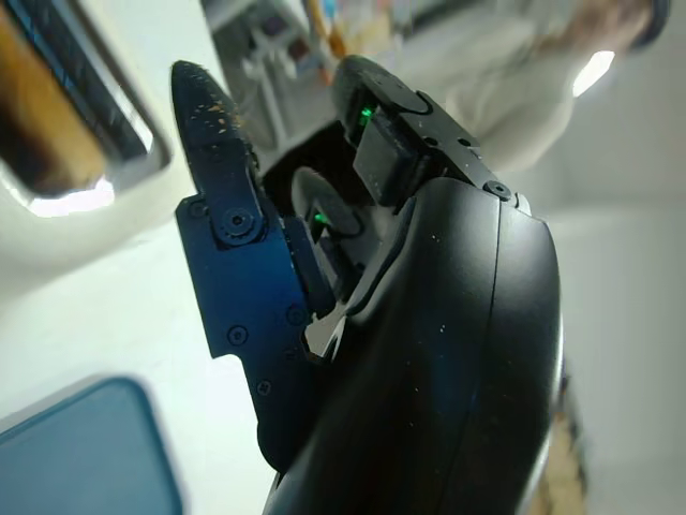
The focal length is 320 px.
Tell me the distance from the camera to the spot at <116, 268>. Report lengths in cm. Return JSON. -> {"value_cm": 29.9}
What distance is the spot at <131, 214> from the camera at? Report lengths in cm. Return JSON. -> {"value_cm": 14.9}
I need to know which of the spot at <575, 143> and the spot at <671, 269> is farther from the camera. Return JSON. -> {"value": "spot at <575, 143>"}
